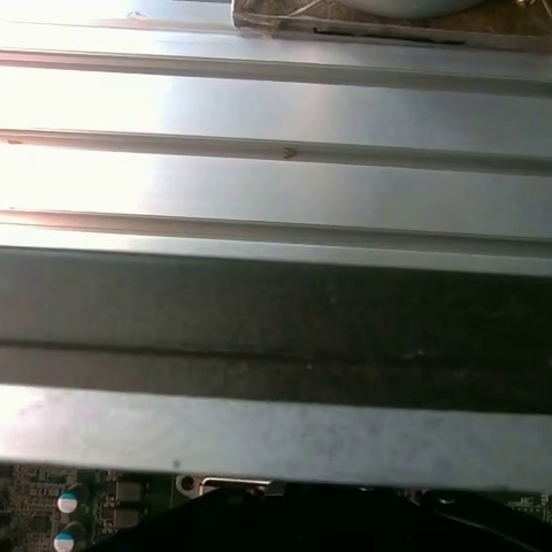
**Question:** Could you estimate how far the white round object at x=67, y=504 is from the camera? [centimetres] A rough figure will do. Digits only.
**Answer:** 17

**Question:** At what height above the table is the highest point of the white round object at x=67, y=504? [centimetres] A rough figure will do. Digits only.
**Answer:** 3

